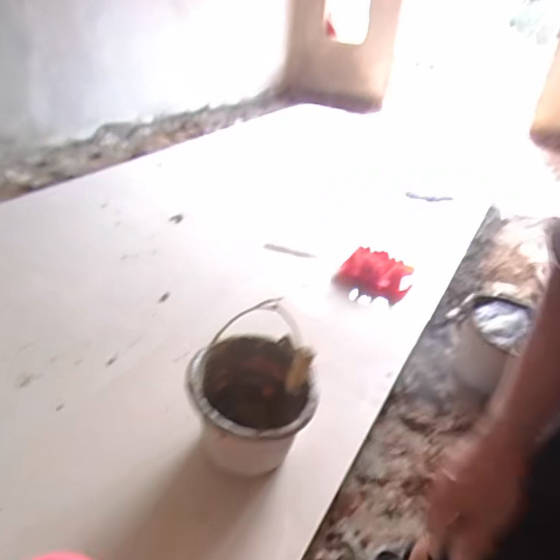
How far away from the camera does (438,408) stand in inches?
47.86

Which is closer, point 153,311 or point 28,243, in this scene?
point 153,311

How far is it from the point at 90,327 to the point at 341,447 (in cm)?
77.9

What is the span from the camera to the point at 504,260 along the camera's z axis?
1.926 m

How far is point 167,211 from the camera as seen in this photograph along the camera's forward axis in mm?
2080

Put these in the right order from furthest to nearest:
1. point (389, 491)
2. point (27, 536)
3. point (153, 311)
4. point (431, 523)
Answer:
point (153, 311) → point (389, 491) → point (27, 536) → point (431, 523)

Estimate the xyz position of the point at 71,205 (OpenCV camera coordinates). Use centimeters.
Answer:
(-90.9, -32.7, 201.1)

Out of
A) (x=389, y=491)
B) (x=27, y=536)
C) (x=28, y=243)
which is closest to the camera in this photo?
(x=27, y=536)

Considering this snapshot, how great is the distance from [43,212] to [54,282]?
473 millimetres

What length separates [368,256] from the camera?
1.634m

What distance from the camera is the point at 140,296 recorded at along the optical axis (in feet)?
4.976

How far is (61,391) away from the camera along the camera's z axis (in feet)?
3.650

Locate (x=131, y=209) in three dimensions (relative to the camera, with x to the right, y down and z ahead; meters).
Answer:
(-0.661, -0.316, 2.047)

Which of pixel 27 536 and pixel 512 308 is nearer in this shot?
pixel 27 536

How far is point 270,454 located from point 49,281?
3.313ft

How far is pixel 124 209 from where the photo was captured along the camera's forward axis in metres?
2.038

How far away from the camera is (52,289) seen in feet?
4.853

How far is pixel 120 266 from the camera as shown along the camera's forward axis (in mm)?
1678

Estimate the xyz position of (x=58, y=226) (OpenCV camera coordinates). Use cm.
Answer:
(-86.5, -20.9, 179.5)

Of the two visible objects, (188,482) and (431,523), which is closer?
(431,523)

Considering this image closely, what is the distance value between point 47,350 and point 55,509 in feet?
1.628

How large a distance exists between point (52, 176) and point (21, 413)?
5.613ft

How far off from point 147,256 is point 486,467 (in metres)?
1.525
